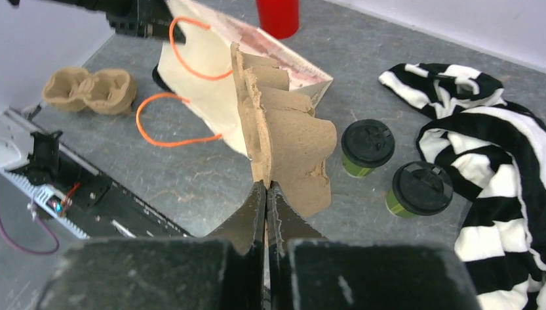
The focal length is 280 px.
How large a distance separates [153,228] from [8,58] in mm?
577

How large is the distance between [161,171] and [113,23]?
1.108 ft

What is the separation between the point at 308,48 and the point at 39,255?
76.4 centimetres

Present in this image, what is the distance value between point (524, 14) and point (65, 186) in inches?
41.03

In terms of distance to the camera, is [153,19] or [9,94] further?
[9,94]

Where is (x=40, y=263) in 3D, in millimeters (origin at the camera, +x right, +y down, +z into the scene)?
(-477, 221, 571)

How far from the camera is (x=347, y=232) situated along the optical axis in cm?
54.2

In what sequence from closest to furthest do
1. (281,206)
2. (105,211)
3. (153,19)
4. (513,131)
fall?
(281,206) → (153,19) → (513,131) → (105,211)

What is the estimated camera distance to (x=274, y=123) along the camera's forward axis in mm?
147

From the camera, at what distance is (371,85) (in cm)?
66.5

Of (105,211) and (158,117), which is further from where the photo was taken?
(158,117)

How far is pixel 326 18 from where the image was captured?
0.76m

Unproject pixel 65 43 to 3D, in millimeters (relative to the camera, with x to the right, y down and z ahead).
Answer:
(-584, -315, 785)

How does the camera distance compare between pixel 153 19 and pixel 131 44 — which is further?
pixel 131 44

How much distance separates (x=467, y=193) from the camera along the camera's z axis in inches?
21.15

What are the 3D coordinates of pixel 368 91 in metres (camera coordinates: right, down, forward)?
(0.221, -0.147, 0.659)

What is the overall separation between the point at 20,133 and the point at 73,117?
0.23 meters

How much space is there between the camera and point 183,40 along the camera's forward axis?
420mm

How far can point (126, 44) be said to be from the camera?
0.80 m

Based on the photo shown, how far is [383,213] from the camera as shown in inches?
21.68

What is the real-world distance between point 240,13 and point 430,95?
1.781ft

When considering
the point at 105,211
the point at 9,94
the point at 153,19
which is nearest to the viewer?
the point at 153,19

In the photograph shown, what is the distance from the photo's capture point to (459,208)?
540 mm
